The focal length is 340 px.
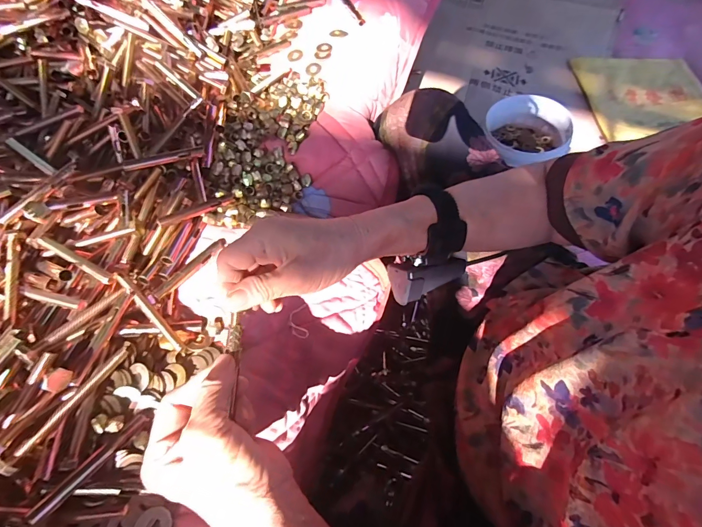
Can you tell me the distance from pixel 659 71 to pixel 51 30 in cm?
175.9

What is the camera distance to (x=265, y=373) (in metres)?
0.317

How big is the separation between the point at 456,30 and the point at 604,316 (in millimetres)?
1443

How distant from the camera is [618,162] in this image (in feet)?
0.835

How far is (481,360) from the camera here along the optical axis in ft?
1.282

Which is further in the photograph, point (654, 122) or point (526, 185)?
point (654, 122)

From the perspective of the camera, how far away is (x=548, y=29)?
1.353 meters

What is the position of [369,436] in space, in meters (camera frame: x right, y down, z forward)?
(0.030, 0.290, 0.596)

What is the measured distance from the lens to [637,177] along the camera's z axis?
238mm

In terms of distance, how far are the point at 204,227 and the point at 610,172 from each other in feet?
1.247

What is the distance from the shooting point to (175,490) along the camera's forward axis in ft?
0.692

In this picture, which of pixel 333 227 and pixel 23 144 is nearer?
pixel 333 227

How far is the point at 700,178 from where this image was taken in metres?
0.207

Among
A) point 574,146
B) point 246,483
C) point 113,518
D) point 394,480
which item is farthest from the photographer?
point 574,146

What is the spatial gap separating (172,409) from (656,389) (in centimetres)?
30.4

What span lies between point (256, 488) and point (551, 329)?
252 millimetres

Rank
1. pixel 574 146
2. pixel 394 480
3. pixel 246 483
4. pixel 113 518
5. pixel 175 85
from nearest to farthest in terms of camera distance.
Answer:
pixel 246 483 → pixel 113 518 → pixel 175 85 → pixel 394 480 → pixel 574 146

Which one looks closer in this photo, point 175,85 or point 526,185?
point 526,185

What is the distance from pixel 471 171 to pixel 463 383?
241 mm

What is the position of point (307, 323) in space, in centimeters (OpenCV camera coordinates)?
(-4.3, 5.8, 34.0)

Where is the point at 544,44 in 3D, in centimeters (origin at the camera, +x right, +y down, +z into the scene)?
(74.7, -84.8, 132.2)

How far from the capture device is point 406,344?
719 millimetres

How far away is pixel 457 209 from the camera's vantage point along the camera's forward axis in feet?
0.976
